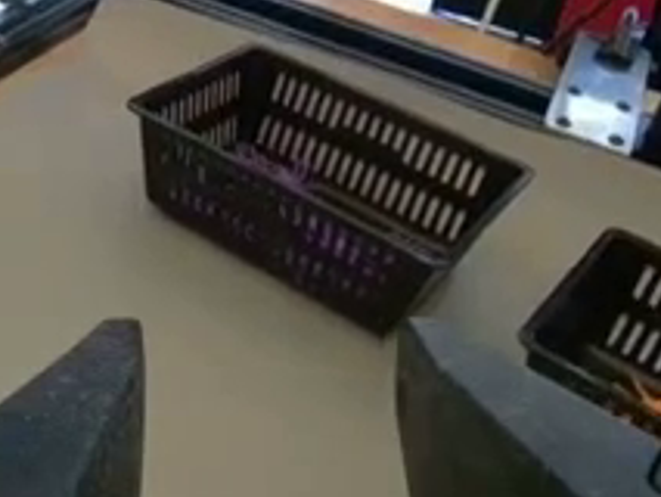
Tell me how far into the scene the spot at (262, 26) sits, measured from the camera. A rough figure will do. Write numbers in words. sixty-seven centimetres
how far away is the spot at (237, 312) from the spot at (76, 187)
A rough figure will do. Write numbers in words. eleven centimetres
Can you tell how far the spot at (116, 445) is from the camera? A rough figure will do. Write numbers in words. eight centimetres
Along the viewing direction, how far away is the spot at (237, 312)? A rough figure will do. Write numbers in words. forty-two centimetres
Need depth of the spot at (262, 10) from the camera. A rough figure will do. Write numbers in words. sixty-nine centimetres
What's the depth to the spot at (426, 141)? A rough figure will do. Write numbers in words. forty-nine centimetres
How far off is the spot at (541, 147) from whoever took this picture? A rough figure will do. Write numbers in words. sixty-two centimetres
